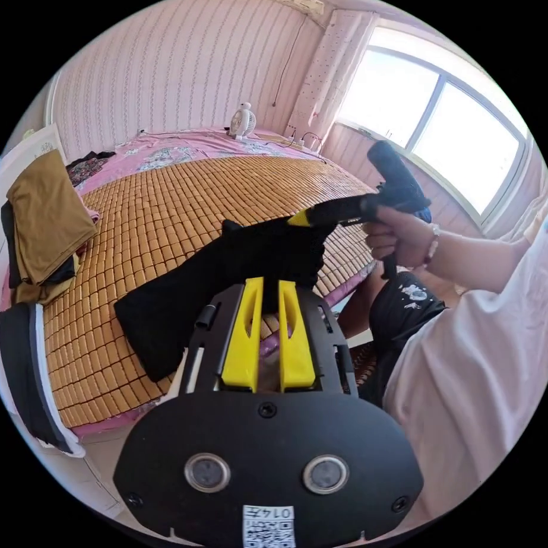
Compare the bamboo mat @ (x=183, y=202) with the surface at (x=127, y=237): which one is closer to the camera?
A: the bamboo mat @ (x=183, y=202)
B: the surface at (x=127, y=237)
Answer:
B
For this image, determine the depth of the surface at (x=237, y=144).
A: 1408mm
B: 410mm
C: 619mm
D: 934mm
Answer:
D
What is the range offset of the surface at (x=352, y=152) behind the surface at (x=146, y=220)?
A: 537mm
B: 273mm
C: 1054mm
Answer:
C
